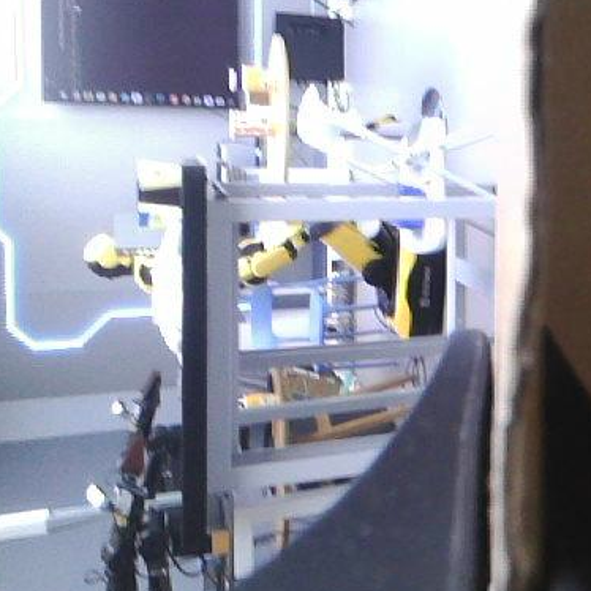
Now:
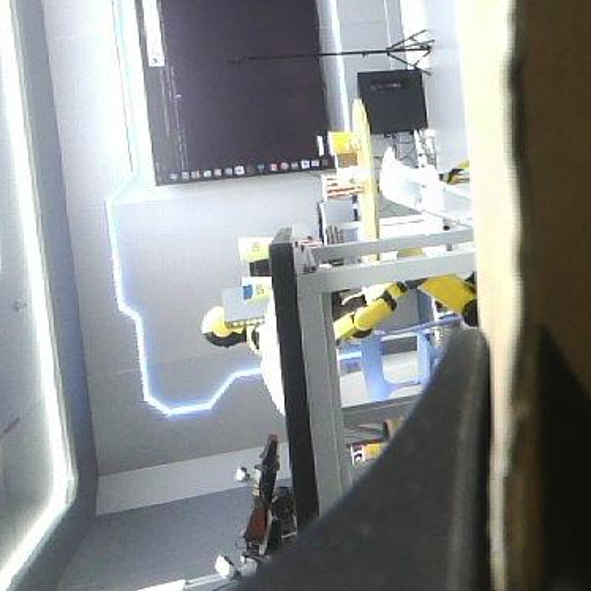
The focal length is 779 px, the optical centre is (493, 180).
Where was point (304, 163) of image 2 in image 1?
[207, 99]
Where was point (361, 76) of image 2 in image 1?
[279, 16]
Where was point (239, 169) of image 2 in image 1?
[136, 97]
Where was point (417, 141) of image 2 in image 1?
[331, 93]
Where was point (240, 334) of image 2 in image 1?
[126, 266]
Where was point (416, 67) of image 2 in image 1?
[338, 14]
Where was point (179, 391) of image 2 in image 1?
[47, 324]
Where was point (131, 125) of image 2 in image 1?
[21, 35]
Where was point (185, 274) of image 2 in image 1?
[66, 200]
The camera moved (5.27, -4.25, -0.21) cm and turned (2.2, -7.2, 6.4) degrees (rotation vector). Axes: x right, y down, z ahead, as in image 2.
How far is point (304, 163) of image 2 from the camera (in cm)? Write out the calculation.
In image 1: (207, 99)
Lens distortion: small
Without the rotation = (207, 99) rotated by (-2.2, 7.2, -6.4) degrees = (309, 157)
Parallax in y = 157 - 163 = -6 px, too small to triangulate
Depth ≈ 598.6 cm
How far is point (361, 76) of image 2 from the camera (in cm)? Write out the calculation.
In image 1: (279, 16)
Lens distortion: small
Without the rotation = (279, 16) rotated by (-2.2, 7.2, -6.4) degrees = (368, 70)
Parallax in x = 368 - 361 = 7 px, too small to triangulate
Depth ≈ 599.5 cm
